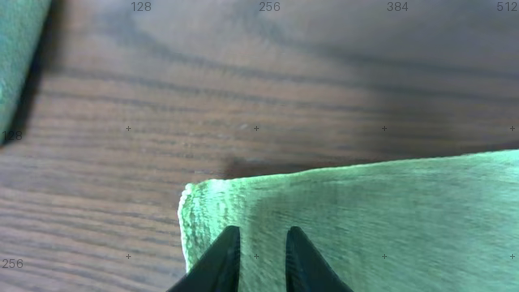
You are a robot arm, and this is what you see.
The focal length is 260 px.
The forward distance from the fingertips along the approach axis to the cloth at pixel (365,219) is 1.2 centimetres.
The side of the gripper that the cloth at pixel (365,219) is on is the right.
